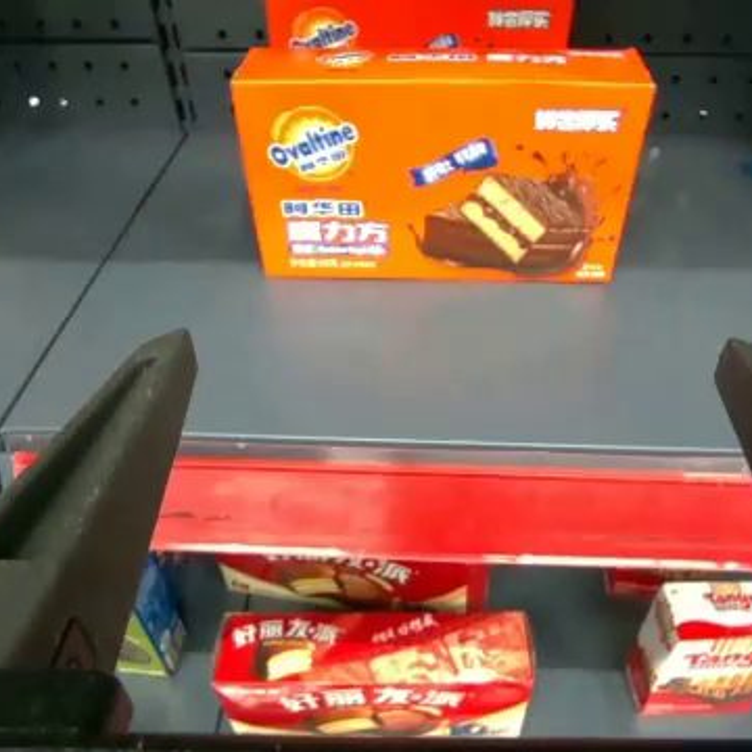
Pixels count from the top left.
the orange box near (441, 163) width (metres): 0.11
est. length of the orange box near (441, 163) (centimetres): 18
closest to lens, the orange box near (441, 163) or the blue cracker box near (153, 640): orange box
